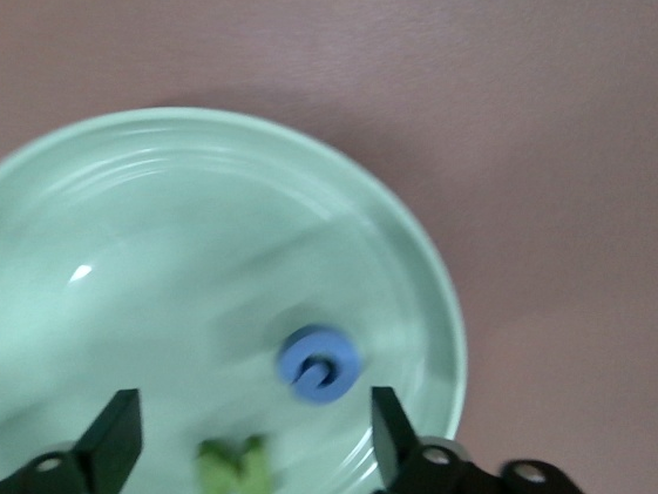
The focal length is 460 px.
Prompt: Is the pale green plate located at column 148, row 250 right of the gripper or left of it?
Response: Should be left.

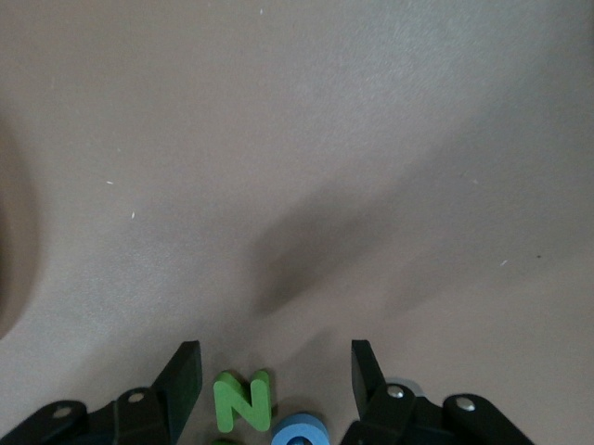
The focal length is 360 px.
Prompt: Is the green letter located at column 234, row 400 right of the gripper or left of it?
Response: Should be left.

